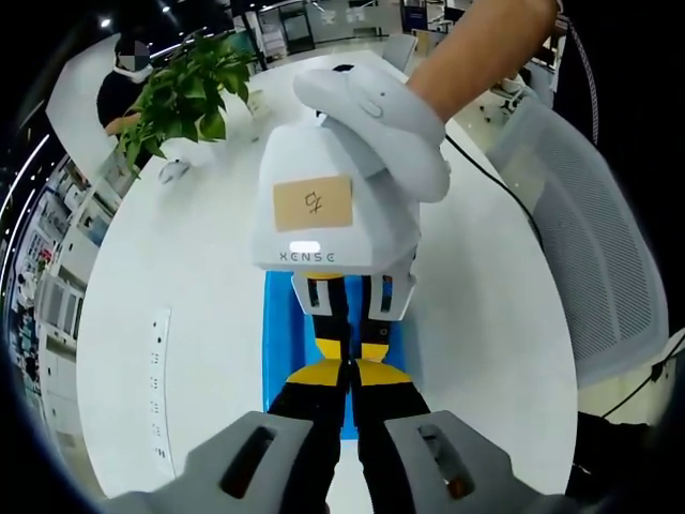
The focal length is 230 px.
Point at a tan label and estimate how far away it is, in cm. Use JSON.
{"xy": [315, 202], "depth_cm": 6.6}
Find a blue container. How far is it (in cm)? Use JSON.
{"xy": [289, 345], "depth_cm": 22.2}
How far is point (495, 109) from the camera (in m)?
1.728
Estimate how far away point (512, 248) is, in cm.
24.7
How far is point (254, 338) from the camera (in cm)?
23.9
